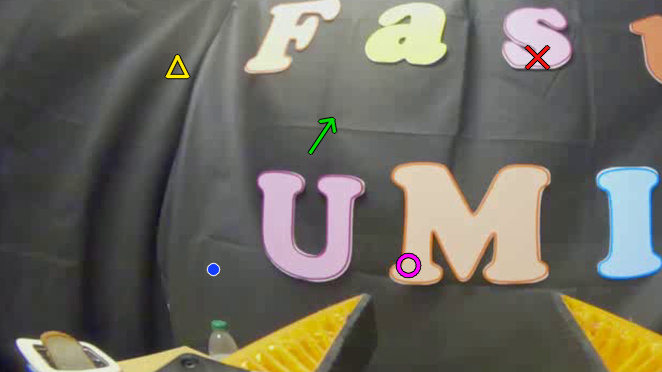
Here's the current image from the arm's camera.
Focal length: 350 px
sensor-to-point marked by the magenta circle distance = 72 centimeters
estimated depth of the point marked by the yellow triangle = 107 centimeters
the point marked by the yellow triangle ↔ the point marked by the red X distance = 110 centimeters
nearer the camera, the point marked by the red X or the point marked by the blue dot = The point marked by the red X
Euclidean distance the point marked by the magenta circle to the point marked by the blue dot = 54 centimeters
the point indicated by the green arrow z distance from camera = 86 centimeters
